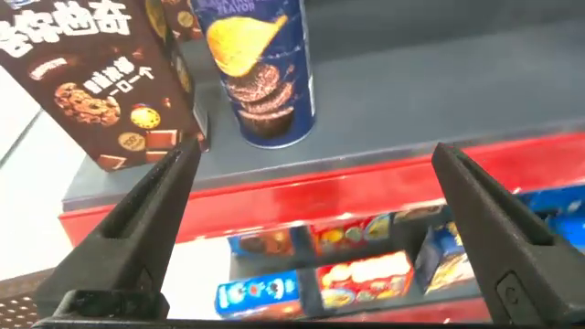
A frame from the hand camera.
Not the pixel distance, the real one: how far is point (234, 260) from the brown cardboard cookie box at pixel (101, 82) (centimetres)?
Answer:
44.3
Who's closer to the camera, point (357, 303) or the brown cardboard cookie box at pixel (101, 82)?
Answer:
brown cardboard cookie box at pixel (101, 82)
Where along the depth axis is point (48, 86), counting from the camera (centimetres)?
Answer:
15.2
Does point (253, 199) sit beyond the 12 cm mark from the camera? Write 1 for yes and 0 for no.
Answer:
1
